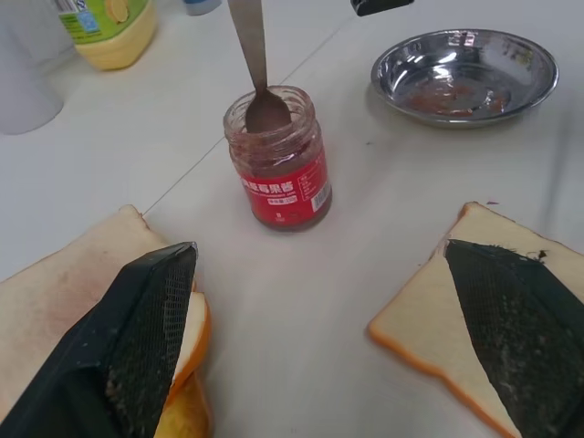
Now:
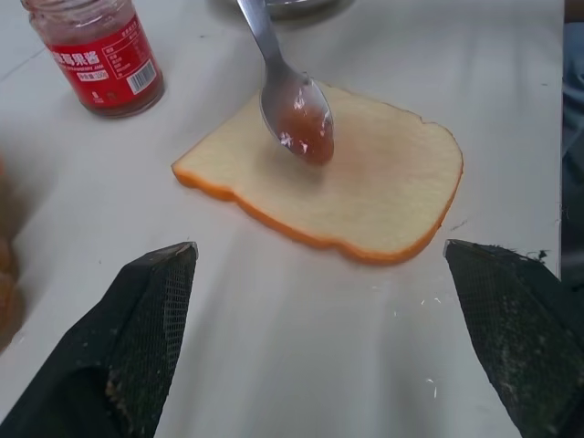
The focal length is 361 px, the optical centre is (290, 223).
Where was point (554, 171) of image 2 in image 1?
out of view
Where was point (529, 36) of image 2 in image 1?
out of view
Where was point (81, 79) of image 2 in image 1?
[270, 203]
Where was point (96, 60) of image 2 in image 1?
[290, 188]
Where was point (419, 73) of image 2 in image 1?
out of view
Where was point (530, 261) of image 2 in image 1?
on the gripper
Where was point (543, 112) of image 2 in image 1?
out of view
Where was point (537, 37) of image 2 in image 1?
out of view
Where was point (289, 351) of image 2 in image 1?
out of view
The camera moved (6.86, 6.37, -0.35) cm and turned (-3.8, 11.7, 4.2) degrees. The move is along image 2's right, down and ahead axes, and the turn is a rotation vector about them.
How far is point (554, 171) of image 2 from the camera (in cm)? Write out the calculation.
Same point in image 1: out of view, so can't triangulate
Depth by eye ~ 19.4 cm
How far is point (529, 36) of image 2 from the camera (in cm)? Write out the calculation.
Same point in image 1: out of view, so can't triangulate
Depth by eye ~ 26.5 cm
